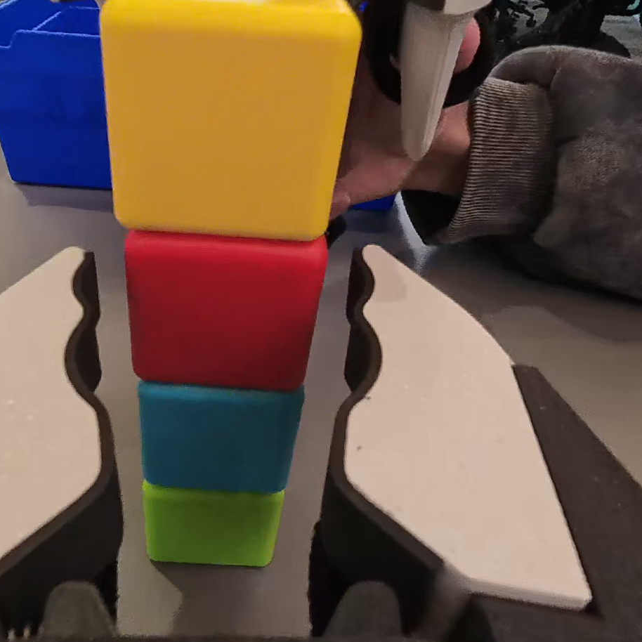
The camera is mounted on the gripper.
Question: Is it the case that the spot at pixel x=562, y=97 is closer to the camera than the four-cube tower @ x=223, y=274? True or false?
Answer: false

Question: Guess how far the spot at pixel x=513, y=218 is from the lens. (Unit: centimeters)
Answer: 31.7 centimeters or so.

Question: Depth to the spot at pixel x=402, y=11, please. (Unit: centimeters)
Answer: It's 16.1 centimeters away.

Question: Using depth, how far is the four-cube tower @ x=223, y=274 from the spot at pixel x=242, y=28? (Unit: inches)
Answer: I'd say 1.8 inches.

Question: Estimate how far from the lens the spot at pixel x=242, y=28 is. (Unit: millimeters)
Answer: About 86 millimeters.

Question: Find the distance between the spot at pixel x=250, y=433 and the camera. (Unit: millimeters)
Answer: It's about 142 millimeters away.

